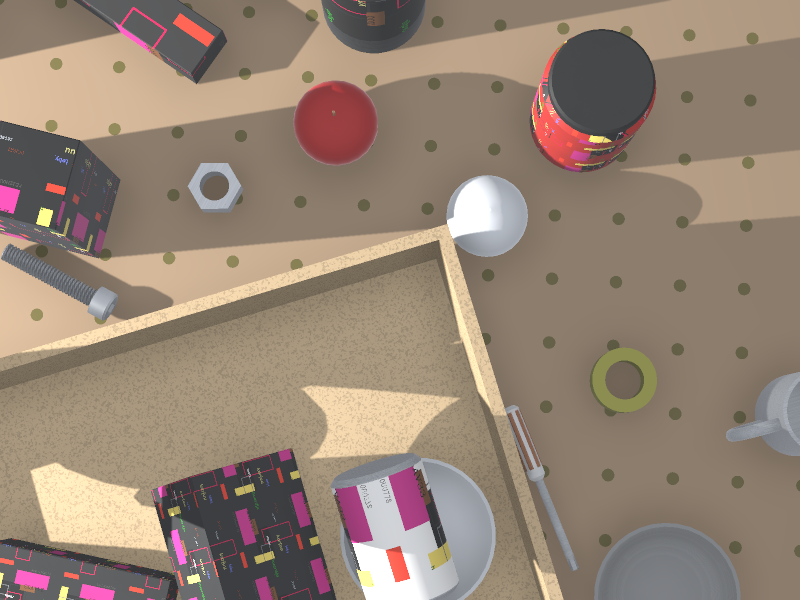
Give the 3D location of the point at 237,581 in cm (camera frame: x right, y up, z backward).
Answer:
(-12.3, -21.4, -122.0)

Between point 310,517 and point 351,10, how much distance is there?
400 mm

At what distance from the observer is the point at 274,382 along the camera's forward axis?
1335mm

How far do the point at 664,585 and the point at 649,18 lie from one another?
476 mm

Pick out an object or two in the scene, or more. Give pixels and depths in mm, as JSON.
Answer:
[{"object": "nut", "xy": [206, 174], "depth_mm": 1338}, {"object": "ball", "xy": [487, 215], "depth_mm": 1285}]

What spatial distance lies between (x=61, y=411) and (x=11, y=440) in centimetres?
4.7

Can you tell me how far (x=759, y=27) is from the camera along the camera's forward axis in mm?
1367

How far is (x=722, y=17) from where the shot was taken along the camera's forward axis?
1368 millimetres

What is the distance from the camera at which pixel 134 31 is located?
1.331m

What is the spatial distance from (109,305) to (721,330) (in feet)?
1.667

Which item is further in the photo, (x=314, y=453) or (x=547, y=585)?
(x=314, y=453)

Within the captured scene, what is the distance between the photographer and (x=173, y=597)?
1.296m

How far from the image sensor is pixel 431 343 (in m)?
1.338

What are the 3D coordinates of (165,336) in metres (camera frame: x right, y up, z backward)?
(-0.192, -0.030, -1.314)

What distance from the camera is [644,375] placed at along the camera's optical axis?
131.9 centimetres

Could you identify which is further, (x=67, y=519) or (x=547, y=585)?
(x=67, y=519)

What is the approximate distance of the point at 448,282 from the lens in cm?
127.4
